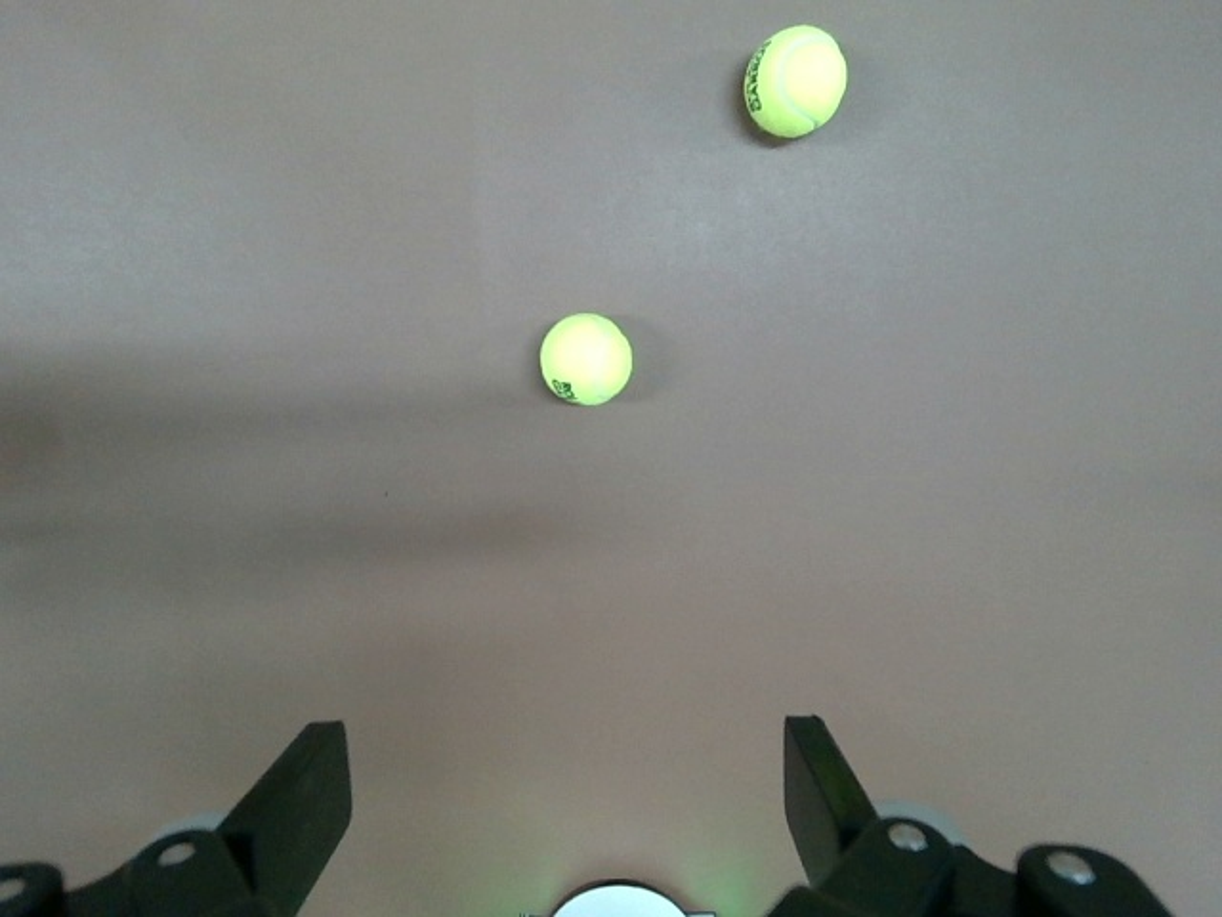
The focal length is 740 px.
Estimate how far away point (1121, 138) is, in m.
0.54
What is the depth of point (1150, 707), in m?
0.65
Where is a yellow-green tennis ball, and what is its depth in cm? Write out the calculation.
Position in the image: (587, 352)
Edges: (541, 359), (631, 359)
Size in pixels = 631 - 541 = 90 px
Physical size ≈ 6.6 cm
Depth = focal length × physical size / size in pixels = 740 × 6.6 / 90 = 54.3 cm
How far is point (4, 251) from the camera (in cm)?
56.1
